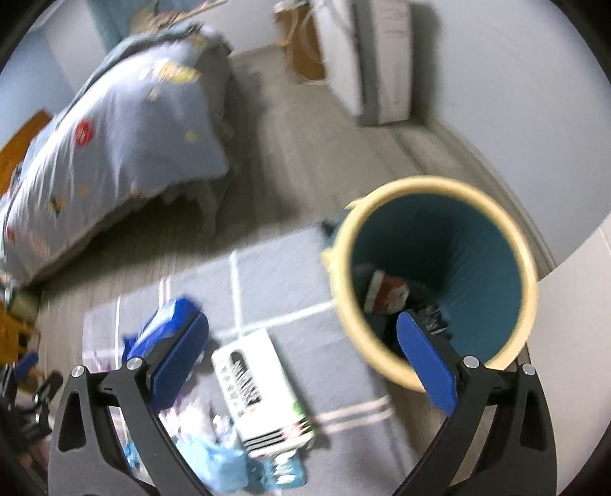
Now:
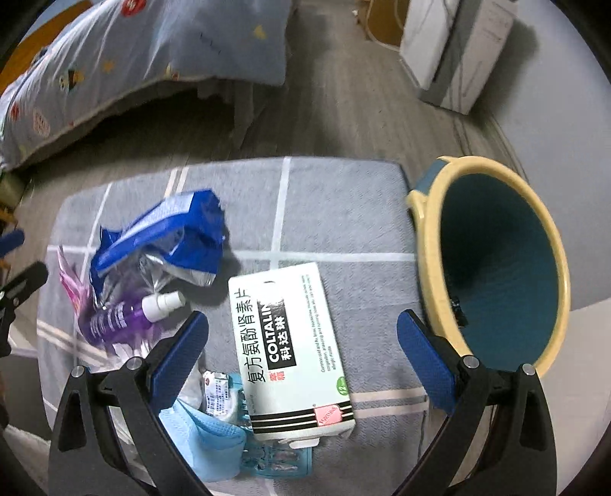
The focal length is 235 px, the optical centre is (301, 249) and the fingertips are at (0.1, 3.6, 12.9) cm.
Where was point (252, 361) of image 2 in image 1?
[236, 403]
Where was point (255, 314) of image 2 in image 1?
[231, 373]
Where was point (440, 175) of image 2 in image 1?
[345, 225]
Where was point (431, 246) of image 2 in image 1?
[341, 291]
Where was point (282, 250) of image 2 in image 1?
[244, 324]
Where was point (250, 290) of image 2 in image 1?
[226, 357]
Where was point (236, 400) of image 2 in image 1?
[235, 434]
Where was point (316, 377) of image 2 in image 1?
[276, 406]
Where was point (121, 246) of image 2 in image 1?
[139, 347]
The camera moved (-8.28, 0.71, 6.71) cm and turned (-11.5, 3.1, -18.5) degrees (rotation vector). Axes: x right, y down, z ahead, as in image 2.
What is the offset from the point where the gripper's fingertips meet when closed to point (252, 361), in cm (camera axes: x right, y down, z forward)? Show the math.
Match in image 1: (236, 403)
Lens distortion: too large to triangulate
Depth ≈ 14.8 cm
Right of the camera ≈ -3.4 cm
Down from the camera ≈ 7.8 cm
From the fingertips = (right, down, depth) - fingertips = (-3.4, 7.8, 14.8) - (0.1, 3.6, 12.9) = (-3.5, 4.2, 1.9) cm
Would closing now pinch that exact spot? no
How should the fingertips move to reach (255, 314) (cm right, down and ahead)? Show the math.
Match in image 1: (231, 373)
Lens distortion: too large to triangulate
Depth ≈ 16.3 cm
Right of the camera ≈ -3.3 cm
Down from the camera ≈ 4.7 cm
From the fingertips = (right, down, depth) - fingertips = (-3.3, 4.7, 16.3) - (0.1, 3.6, 12.9) = (-3.4, 1.1, 3.4) cm
Would closing now pinch that exact spot? no
